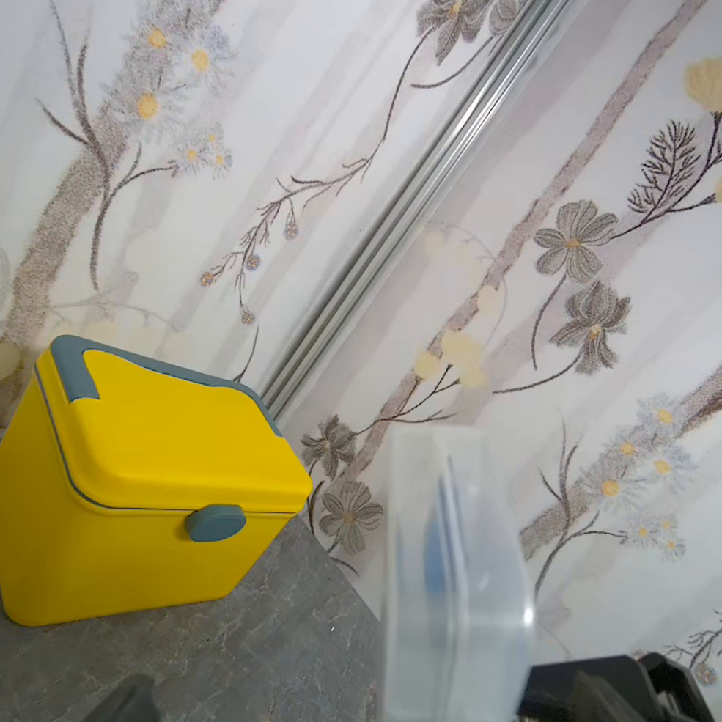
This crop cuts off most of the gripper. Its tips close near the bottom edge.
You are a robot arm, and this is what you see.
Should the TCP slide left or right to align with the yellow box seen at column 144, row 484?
left
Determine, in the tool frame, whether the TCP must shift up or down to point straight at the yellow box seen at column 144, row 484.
down
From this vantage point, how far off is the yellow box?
12.5 inches
